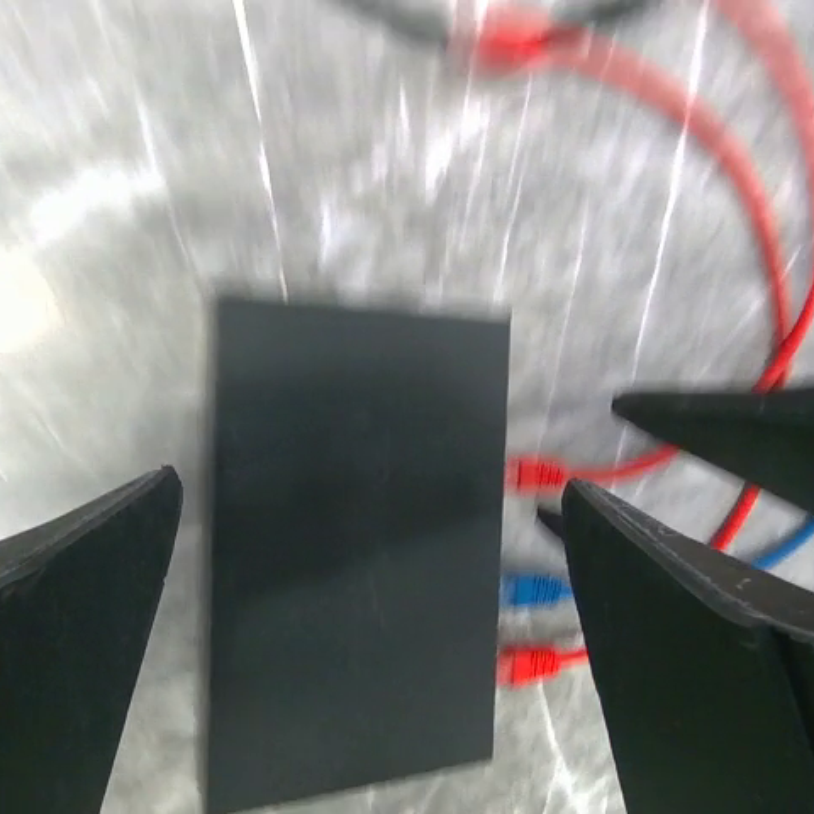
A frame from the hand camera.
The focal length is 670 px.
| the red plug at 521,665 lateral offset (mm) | 55 right |
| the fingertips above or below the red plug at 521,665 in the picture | above |
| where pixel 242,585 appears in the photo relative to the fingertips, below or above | below |
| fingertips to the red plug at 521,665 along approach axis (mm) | 9 |
